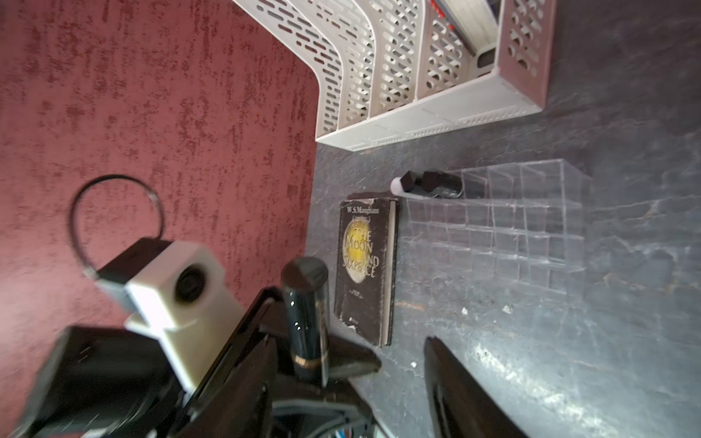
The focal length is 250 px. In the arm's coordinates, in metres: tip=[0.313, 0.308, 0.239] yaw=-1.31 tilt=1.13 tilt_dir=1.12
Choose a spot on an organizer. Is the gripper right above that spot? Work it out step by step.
Organizer: at (509, 236)
Going straight down, the gripper lands at: (569, 304)
Error right in the picture: about -0.041 m
Error up in the picture: about 0.057 m
Picture right, in the arm's axes = (cos(yaw), sin(yaw)) = (cos(-1.31), sin(-1.31)) = (0.258, -0.966)
Picture up, in the arm's axes = (-sin(yaw), cos(yaw)) = (0.966, 0.258)
Move = error right * picture right + error up * picture up = -0.041 * (0.258, -0.966) + 0.057 * (0.966, 0.258) = (0.044, 0.054) m
Target = tip + move = (0.313, 0.308) + (0.044, 0.054) = (0.357, 0.362) m
Distance to move = sqrt(0.044^2 + 0.054^2) = 0.070 m
Lined up (within 0.02 m)? 0.070 >= 0.02, so no
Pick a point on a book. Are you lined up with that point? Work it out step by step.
Book: at (363, 306)
Going straight down, the gripper lands at: (569, 304)
Error right in the picture: about -0.266 m
Error up in the picture: about -0.040 m
Picture right, in the arm's axes = (cos(yaw), sin(yaw)) = (cos(-1.31), sin(-1.31)) = (0.258, -0.966)
Picture up, in the arm's axes = (-sin(yaw), cos(yaw)) = (0.966, 0.258)
Move = error right * picture right + error up * picture up = -0.266 * (0.258, -0.966) + (-0.040) * (0.966, 0.258) = (-0.107, 0.247) m
Target = tip + move = (0.313, 0.308) + (-0.107, 0.247) = (0.206, 0.555) m
Distance to move = sqrt((-0.107)^2 + 0.247^2) = 0.269 m
Lined up (within 0.02 m)? 0.269 >= 0.02, so no
